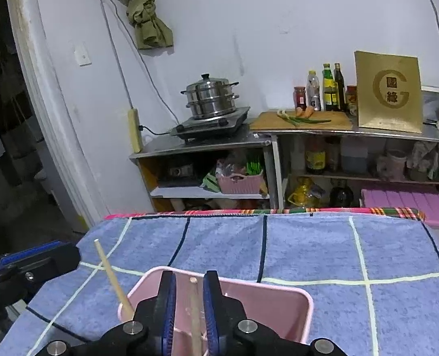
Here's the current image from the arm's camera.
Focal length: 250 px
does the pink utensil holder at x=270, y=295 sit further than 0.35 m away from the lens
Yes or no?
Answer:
No.
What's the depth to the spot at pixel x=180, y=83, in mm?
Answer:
Maybe 1533 mm.
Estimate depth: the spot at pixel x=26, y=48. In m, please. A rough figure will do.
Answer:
0.79 m.
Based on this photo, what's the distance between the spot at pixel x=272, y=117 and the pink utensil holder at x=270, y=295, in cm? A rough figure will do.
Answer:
Around 107 cm.
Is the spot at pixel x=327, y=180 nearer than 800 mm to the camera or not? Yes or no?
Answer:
No.
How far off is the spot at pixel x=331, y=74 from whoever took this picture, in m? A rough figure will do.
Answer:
The camera is 1.16 m from the spot at pixel x=331, y=74.
